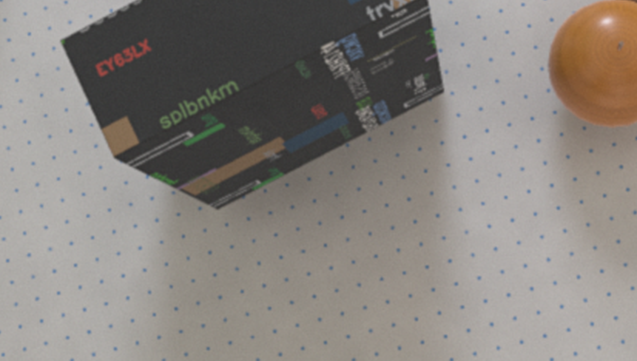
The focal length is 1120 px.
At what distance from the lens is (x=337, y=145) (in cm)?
69.0

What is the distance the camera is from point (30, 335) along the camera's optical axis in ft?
2.325

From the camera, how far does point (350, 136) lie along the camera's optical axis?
26.94 inches

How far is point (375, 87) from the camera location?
603 millimetres

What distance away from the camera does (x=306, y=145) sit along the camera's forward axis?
653 millimetres

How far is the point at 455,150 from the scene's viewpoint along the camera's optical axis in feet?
2.248

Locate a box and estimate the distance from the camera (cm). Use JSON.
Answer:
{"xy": [264, 54], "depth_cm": 50.3}

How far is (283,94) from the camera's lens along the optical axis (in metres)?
0.537

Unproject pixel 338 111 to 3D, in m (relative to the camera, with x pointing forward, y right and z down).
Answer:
(0.615, 0.011, -0.038)

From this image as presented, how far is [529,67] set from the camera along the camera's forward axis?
0.686 meters
